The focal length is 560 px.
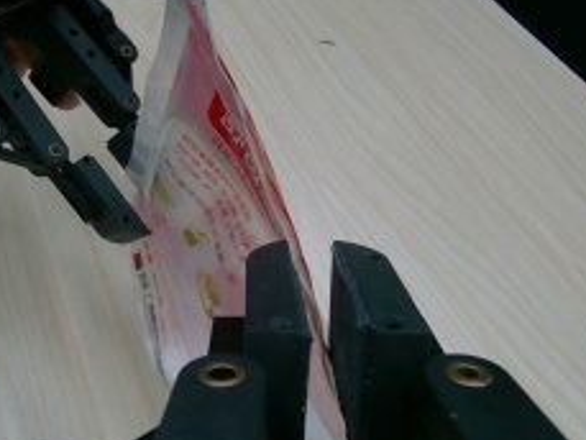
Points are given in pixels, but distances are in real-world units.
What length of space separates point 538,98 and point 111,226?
41.8cm

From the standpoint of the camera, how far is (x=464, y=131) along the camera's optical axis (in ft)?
1.500

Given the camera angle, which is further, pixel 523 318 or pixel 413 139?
pixel 413 139

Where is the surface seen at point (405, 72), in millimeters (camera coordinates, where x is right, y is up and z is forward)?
(96, 126, 491)

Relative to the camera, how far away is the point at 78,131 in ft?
1.242

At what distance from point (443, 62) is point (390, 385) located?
1.568 feet

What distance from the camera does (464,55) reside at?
1.720 ft

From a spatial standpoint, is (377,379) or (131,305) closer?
(377,379)

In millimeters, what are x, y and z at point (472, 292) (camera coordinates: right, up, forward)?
(114, -47, 358)

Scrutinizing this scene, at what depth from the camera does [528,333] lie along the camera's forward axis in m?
0.347

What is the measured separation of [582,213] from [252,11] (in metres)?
0.321

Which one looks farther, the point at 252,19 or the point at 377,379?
the point at 252,19

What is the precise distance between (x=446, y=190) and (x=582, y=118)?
0.178 m

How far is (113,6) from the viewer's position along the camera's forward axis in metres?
0.473

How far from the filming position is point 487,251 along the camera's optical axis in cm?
38.2

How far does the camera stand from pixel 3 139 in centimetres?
20.8

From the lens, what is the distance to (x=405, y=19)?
1.787 feet

